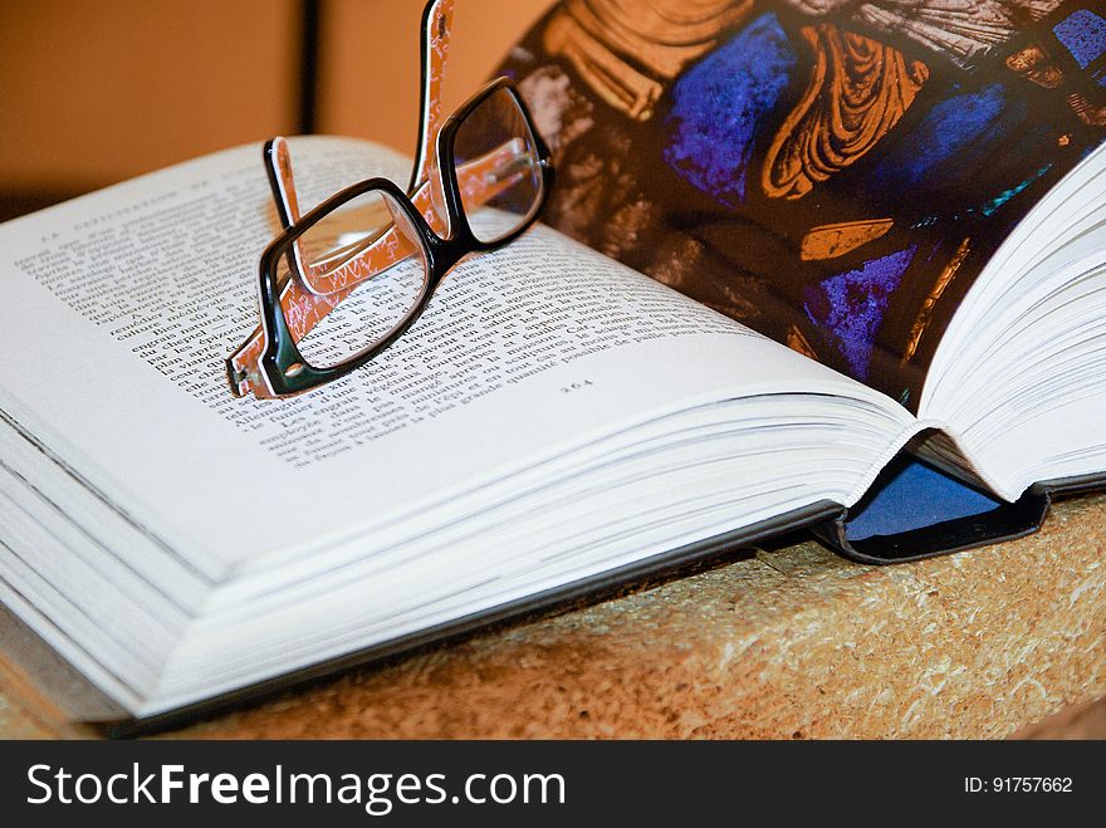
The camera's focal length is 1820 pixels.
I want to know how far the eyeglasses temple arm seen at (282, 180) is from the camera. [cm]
around 37.2 cm
